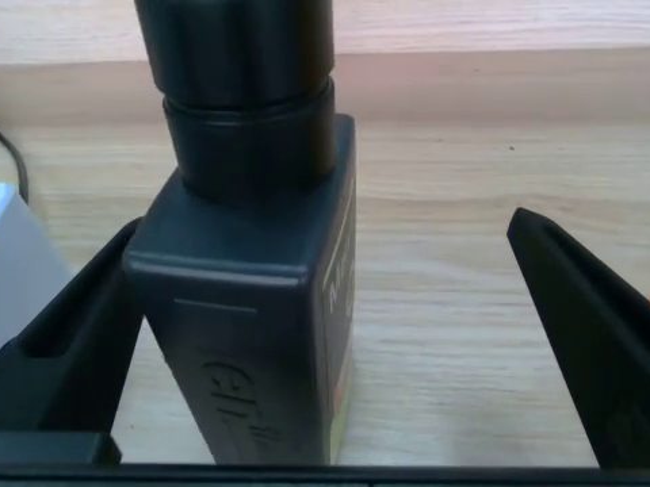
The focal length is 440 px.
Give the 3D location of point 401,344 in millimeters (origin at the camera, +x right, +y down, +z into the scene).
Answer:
(31, 42, 182)

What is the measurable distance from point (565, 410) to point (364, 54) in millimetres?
332

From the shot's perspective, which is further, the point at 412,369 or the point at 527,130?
the point at 527,130

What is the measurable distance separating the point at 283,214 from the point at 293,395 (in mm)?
38

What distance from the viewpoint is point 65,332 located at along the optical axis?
0.081 metres

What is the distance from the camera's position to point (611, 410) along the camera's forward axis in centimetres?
8.2

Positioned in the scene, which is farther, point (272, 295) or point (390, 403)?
point (390, 403)

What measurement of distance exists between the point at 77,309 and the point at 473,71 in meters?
0.357

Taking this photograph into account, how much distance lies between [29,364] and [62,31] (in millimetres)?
460

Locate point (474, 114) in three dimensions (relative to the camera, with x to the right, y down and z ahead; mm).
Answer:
(104, -90, 310)

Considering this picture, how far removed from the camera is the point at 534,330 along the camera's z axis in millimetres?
184

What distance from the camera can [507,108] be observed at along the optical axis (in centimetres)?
31.3

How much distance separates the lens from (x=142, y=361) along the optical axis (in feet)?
0.587

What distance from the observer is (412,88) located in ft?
1.125

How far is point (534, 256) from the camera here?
11.1cm

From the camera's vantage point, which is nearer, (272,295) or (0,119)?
(272,295)

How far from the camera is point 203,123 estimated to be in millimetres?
70

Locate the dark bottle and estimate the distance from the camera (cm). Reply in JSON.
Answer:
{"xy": [255, 311], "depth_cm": 7.3}
